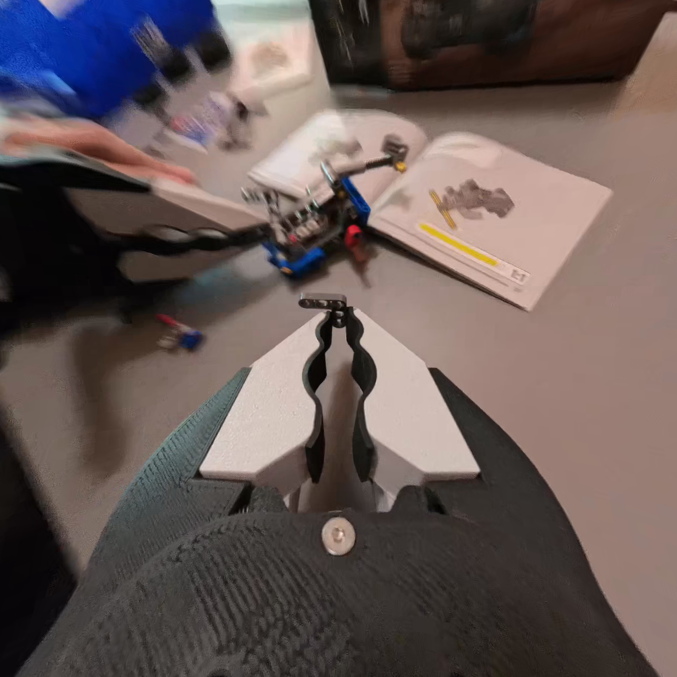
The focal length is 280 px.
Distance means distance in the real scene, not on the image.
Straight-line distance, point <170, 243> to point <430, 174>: 18.8 centimeters.
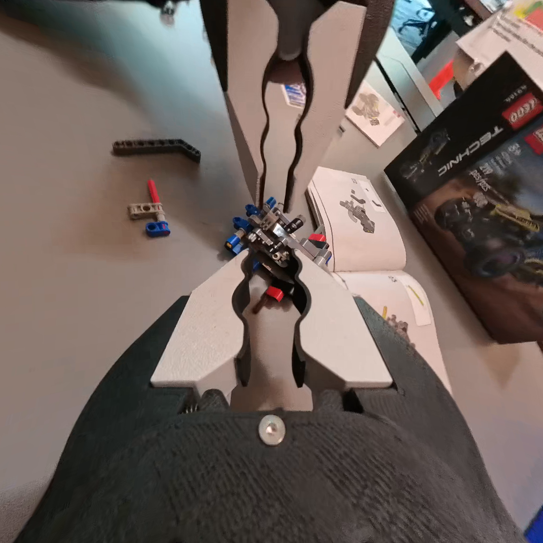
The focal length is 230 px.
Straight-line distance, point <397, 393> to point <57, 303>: 17.4 centimeters.
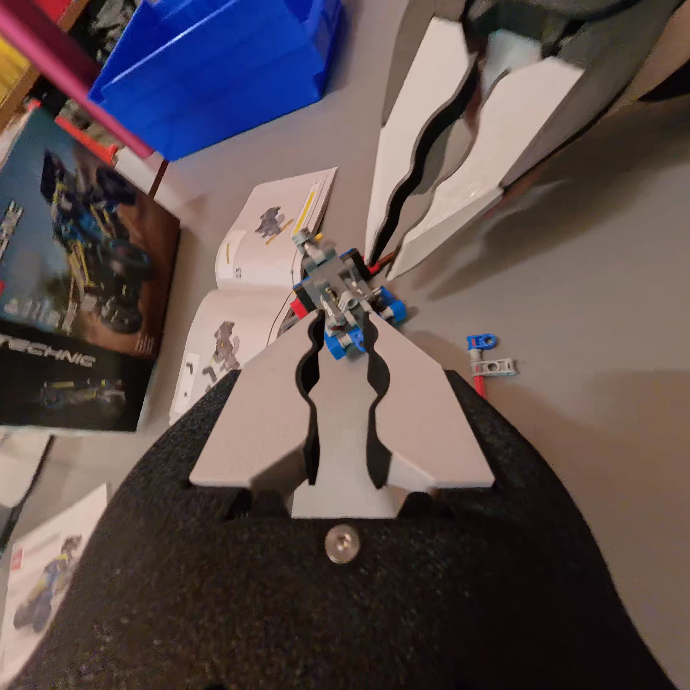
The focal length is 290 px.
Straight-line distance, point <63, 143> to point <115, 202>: 5.3 centimeters.
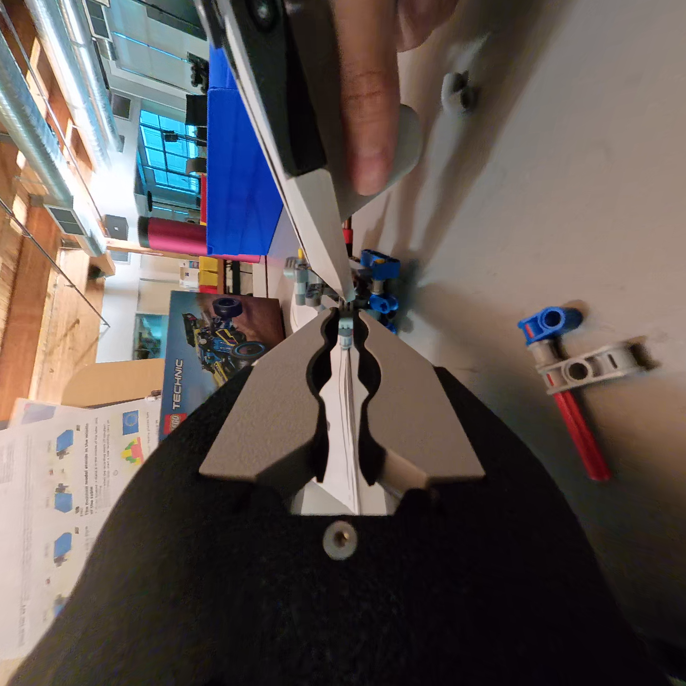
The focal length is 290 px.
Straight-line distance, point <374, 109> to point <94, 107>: 746.3 centimeters.
